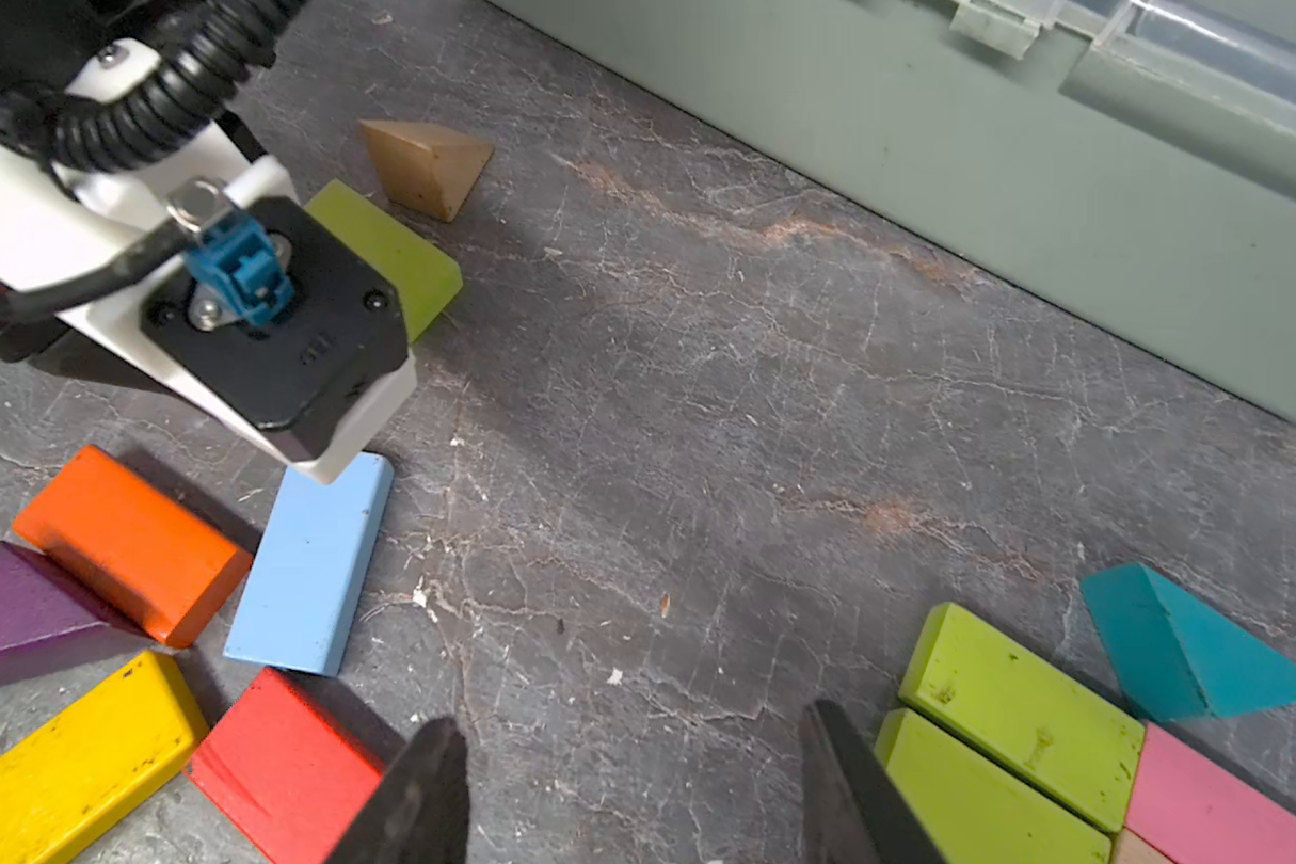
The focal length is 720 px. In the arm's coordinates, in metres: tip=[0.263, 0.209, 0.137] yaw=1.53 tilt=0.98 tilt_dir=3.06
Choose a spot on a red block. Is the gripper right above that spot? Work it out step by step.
Red block: at (277, 764)
Going straight down, the gripper lands at: (601, 792)
Error right in the image ≈ -0.085 m
Error up in the image ≈ 0.005 m
Image right, in the arm's axes = (cos(yaw), sin(yaw)) = (cos(1.53), sin(1.53)) = (0.041, 0.999)
Image up, in the arm's axes = (-sin(yaw), cos(yaw)) = (-0.999, 0.041)
Move = error right × image right + error up × image up = -0.085 × (0.041, 0.999) + 0.005 × (-0.999, 0.041) = (-0.008, -0.085) m
Target = tip + move = (0.263, 0.209) + (-0.008, -0.085) = (0.255, 0.124) m
Distance to move = √((-0.008)² + (-0.085)²) = 0.085 m
Lined up (within 0.02 m)? 0.085 ≥ 0.02, so no
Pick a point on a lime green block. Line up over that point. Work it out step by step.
Lime green block: at (981, 684)
Going straight down, the gripper lands at: (601, 792)
Error right in the image ≈ 0.109 m
Error up in the image ≈ 0.026 m
Image right, in the arm's axes = (cos(yaw), sin(yaw)) = (cos(1.53), sin(1.53)) = (0.041, 0.999)
Image up, in the arm's axes = (-sin(yaw), cos(yaw)) = (-0.999, 0.041)
Move = error right × image right + error up × image up = 0.109 × (0.041, 0.999) + 0.026 × (-0.999, 0.041) = (-0.022, 0.110) m
Target = tip + move = (0.263, 0.209) + (-0.022, 0.110) = (0.241, 0.319) m
Distance to move = √((-0.022)² + 0.110²) = 0.112 m
Lined up before moving (within 0.02 m)? 0.112 ≥ 0.02, so no
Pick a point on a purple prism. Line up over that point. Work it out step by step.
Purple prism: at (15, 625)
Going straight down, the gripper lands at: (601, 792)
Error right in the image ≈ -0.153 m
Error up in the image ≈ 0.033 m
Image right, in the arm's axes = (cos(yaw), sin(yaw)) = (cos(1.53), sin(1.53)) = (0.041, 0.999)
Image up, in the arm's axes = (-sin(yaw), cos(yaw)) = (-0.999, 0.041)
Move = error right × image right + error up × image up = -0.153 × (0.041, 0.999) + 0.033 × (-0.999, 0.041) = (-0.039, -0.151) m
Target = tip + move = (0.263, 0.209) + (-0.039, -0.151) = (0.224, 0.058) m
Distance to move = √((-0.039)² + (-0.151)²) = 0.156 m
Lined up before moving (within 0.02 m)? 0.156 ≥ 0.02, so no
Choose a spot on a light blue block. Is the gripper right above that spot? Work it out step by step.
Light blue block: at (292, 625)
Going straight down, the gripper lands at: (601, 792)
Error right in the image ≈ -0.089 m
Error up in the image ≈ 0.037 m
Image right, in the arm's axes = (cos(yaw), sin(yaw)) = (cos(1.53), sin(1.53)) = (0.041, 0.999)
Image up, in the arm's axes = (-sin(yaw), cos(yaw)) = (-0.999, 0.041)
Move = error right × image right + error up × image up = -0.089 × (0.041, 0.999) + 0.037 × (-0.999, 0.041) = (-0.041, -0.087) m
Target = tip + move = (0.263, 0.209) + (-0.041, -0.087) = (0.222, 0.122) m
Distance to move = √((-0.041)² + (-0.087)²) = 0.096 m
Lined up (within 0.02 m)? 0.096 ≥ 0.02, so no
